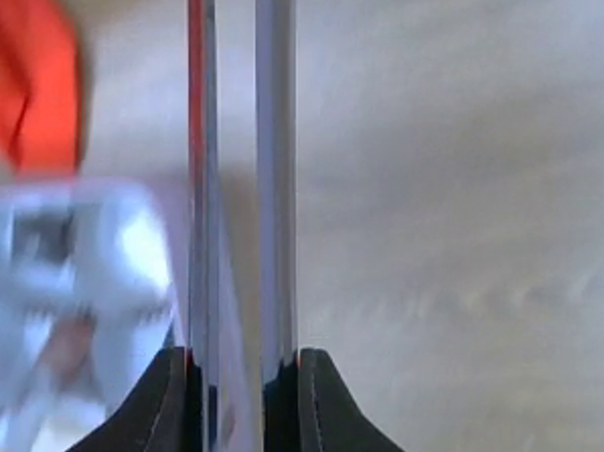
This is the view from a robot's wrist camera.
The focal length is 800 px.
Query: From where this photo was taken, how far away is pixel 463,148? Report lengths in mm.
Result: about 339 mm
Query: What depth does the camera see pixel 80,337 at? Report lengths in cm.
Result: about 38.3 cm
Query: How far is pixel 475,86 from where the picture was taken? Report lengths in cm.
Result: about 33.3 cm
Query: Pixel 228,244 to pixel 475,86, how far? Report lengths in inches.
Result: about 5.2 in
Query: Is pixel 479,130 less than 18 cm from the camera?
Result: no
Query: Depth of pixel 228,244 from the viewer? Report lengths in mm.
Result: about 374 mm
